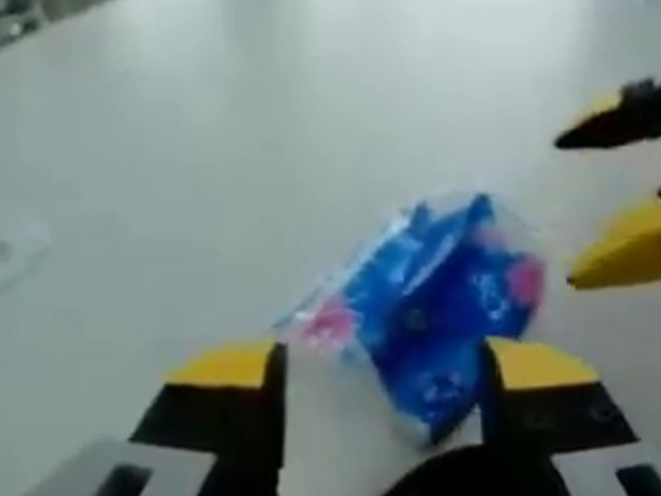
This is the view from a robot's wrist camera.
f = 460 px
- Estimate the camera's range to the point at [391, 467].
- Looks like 19.6 centimeters.
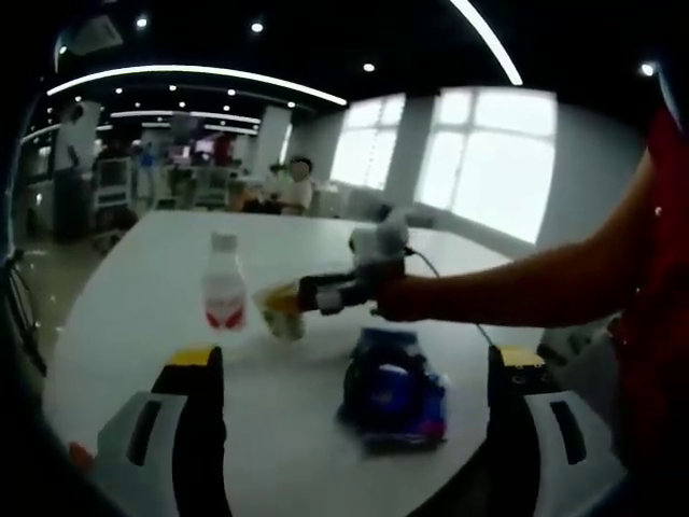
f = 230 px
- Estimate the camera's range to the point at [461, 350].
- Looks like 38.7 centimeters.
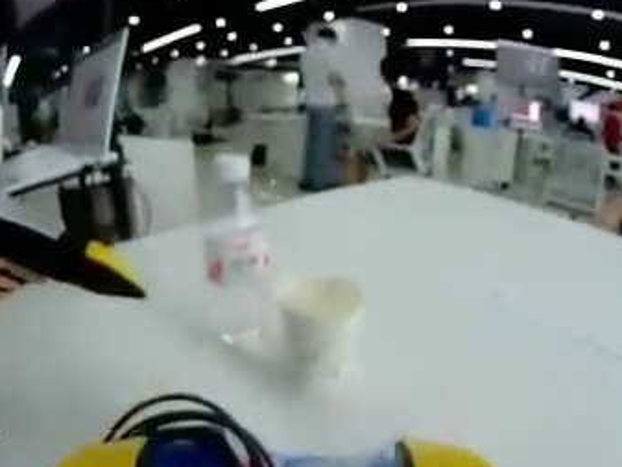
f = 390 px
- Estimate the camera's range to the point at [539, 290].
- Looks like 49.1 centimeters.
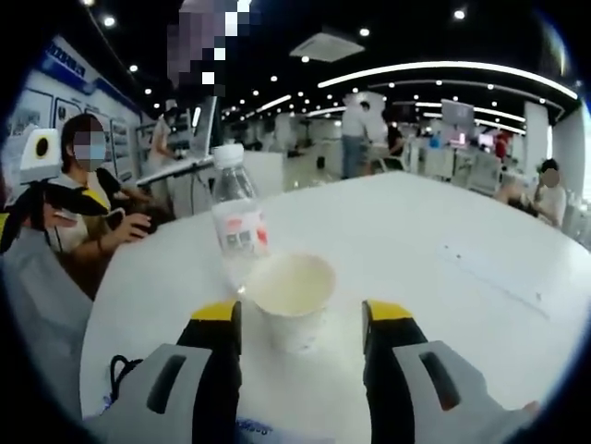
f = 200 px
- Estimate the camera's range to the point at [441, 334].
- Looks like 14.0 centimeters.
